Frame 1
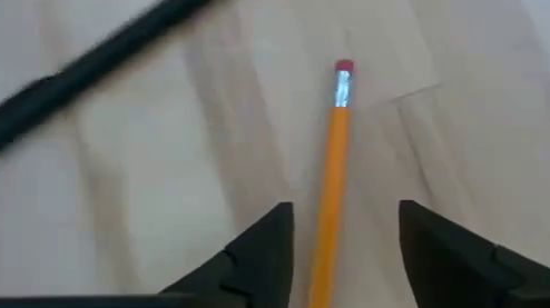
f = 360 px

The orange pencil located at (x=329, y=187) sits 0.025 meters from the gripper's fingertips.
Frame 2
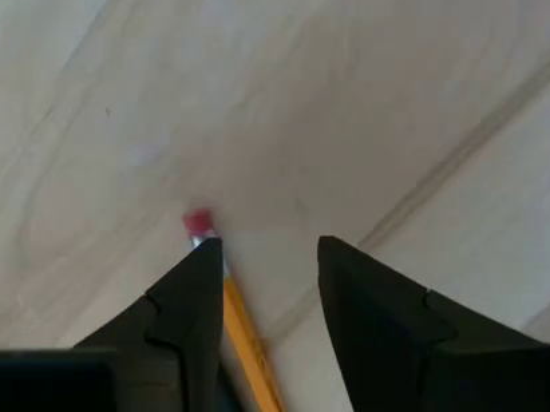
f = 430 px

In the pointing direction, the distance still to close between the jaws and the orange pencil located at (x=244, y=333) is 0.008 meters.
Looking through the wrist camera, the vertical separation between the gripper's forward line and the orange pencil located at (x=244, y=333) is 0.032 meters down.
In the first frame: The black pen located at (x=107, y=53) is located 0.106 meters from the end effector's fingertips.
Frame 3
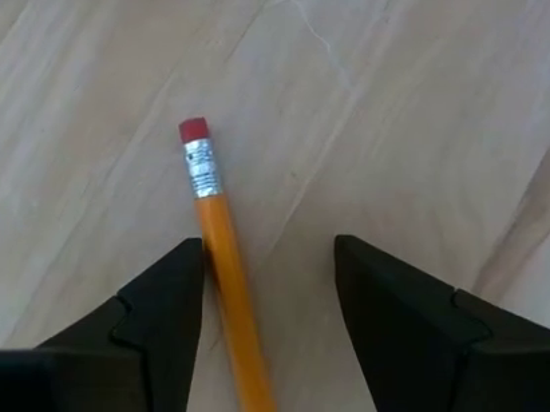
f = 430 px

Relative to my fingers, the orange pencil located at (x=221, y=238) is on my left.
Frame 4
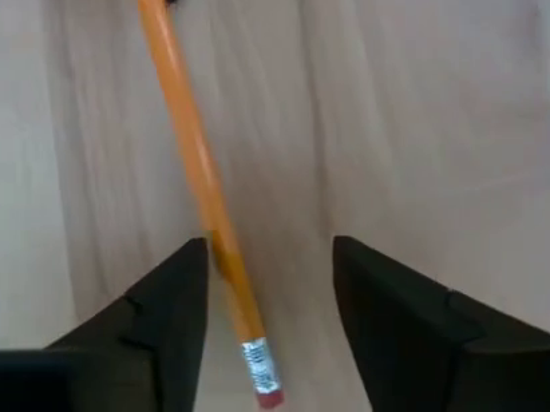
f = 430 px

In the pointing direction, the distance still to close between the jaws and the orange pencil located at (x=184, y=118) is 0.019 meters.
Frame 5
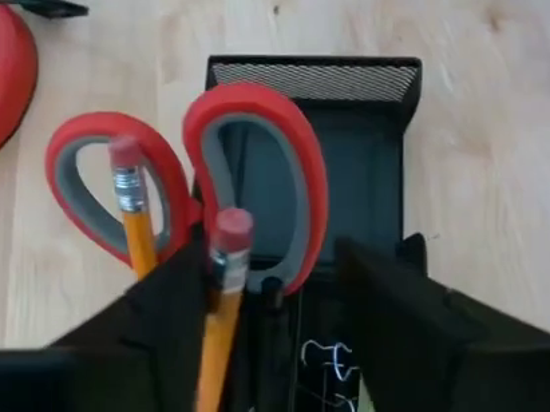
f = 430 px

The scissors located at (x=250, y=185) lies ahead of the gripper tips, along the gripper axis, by 0.133 meters.
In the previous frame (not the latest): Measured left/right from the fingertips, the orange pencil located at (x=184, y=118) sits 0.022 meters left.
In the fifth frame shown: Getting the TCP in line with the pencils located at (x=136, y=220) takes 0.031 meters left and 0.011 meters up.
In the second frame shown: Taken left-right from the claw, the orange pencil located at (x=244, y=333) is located 0.005 meters left.
